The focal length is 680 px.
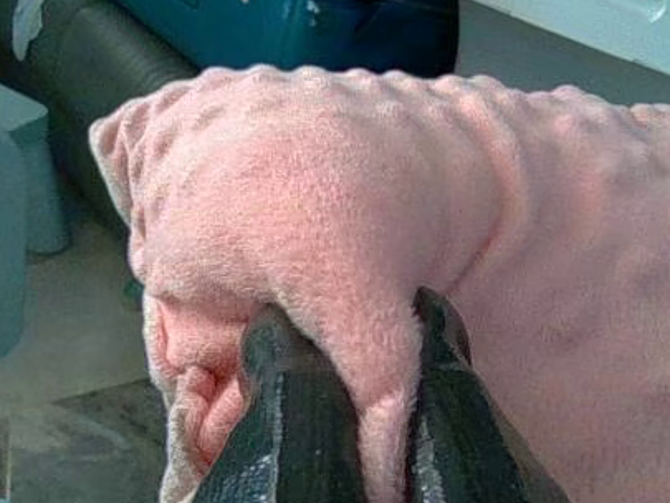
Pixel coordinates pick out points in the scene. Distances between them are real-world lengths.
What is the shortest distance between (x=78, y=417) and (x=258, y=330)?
1048 mm

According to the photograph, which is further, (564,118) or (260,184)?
(564,118)

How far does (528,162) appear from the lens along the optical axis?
13.7cm

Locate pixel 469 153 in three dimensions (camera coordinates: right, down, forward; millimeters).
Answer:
(25, -18, 129)

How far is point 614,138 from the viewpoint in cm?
16.6

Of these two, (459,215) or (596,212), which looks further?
(596,212)

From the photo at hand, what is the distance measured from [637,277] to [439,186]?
4.6 centimetres

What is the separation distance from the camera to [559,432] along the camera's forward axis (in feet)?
0.356

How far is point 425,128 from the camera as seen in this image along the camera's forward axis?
0.420 feet

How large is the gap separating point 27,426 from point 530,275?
1043 mm

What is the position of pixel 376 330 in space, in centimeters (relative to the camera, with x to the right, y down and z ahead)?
(0.5, 0.9, 7.6)

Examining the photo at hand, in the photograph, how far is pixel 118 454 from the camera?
995 millimetres

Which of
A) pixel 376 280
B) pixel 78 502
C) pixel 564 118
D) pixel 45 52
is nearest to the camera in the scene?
pixel 376 280

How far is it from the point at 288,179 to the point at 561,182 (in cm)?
7.1

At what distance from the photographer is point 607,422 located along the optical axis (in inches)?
4.33

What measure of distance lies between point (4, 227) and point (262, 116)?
405 mm

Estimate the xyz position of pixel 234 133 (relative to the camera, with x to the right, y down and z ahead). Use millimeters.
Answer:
(-17, -19, 112)

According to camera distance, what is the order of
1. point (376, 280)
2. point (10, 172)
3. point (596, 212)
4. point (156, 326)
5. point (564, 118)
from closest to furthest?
point (376, 280) < point (156, 326) < point (596, 212) < point (564, 118) < point (10, 172)

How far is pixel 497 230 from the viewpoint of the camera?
0.125m

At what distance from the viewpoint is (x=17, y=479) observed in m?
0.936

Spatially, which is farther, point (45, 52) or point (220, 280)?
point (45, 52)

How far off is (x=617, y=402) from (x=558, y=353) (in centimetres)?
1.2

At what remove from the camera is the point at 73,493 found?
936 millimetres
